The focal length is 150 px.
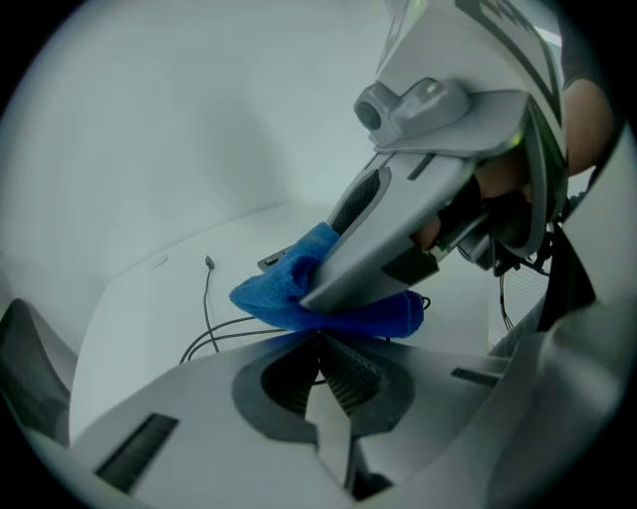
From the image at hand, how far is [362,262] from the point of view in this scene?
6.9 centimetres

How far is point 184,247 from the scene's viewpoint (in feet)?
1.035

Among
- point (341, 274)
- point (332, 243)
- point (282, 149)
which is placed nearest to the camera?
point (341, 274)

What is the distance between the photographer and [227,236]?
0.339m

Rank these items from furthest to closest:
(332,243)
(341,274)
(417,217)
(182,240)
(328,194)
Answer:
(328,194)
(182,240)
(332,243)
(341,274)
(417,217)

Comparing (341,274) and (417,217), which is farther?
(341,274)

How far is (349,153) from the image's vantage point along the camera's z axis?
2.366ft

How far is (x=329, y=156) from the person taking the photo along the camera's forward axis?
2.084ft

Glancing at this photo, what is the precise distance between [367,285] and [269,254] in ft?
0.694

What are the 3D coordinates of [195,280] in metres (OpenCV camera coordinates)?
(-0.204, 0.044, 0.206)

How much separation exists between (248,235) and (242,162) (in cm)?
26.2

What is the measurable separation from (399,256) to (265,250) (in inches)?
9.70

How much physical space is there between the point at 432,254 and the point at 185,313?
26.0 centimetres

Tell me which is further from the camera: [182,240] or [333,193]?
[333,193]

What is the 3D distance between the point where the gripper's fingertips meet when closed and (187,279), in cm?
25.4

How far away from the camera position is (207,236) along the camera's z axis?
1.164 ft

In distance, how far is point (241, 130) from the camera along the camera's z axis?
35.2cm

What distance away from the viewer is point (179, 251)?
0.302 metres

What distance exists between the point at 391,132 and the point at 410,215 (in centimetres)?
6.6

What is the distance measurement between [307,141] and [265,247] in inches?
20.05

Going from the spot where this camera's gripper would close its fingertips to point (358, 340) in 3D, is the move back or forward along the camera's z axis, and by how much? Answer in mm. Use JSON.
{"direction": "back", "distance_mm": 45}

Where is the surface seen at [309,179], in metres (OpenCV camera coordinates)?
(-0.043, -0.322, 0.601)

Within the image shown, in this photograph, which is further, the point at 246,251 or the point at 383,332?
the point at 246,251

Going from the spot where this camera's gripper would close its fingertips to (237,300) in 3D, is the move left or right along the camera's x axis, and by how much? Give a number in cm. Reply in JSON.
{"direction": "left", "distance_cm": 6.9}

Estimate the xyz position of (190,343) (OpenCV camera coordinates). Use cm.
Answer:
(-13.9, 9.6, 11.8)

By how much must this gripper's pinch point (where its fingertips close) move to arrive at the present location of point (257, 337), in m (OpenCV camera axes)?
(-0.067, 0.027, 0.018)

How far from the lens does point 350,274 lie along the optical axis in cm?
7.4
